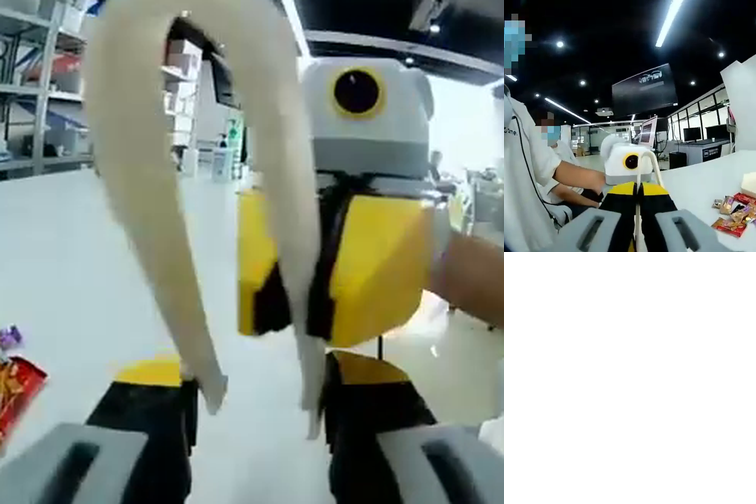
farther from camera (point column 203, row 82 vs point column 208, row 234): Point column 203, row 82.
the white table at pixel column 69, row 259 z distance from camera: 40.9 cm.
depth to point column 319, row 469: 16.2 cm.
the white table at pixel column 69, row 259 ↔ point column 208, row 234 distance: 26.2 cm.
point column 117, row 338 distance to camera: 26.9 cm.
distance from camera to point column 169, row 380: 8.8 cm.
